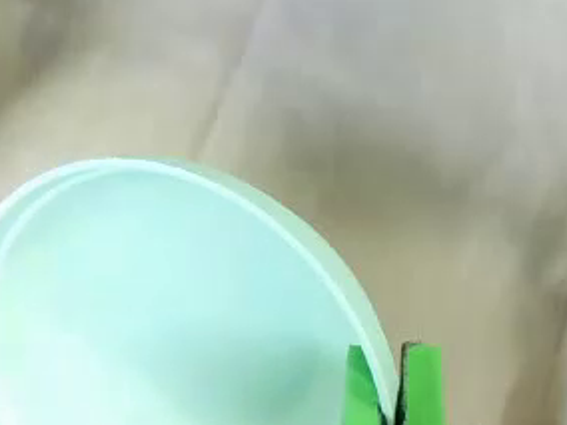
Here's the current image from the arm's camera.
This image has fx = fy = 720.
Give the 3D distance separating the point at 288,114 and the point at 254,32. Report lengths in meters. 0.052
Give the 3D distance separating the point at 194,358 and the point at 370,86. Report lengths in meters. 0.246
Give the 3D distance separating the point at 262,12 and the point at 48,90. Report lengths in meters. 0.145
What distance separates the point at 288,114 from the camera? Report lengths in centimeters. 40.1
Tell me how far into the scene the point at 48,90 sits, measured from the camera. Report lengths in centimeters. 43.9
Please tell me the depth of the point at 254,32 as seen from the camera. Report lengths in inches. 16.0
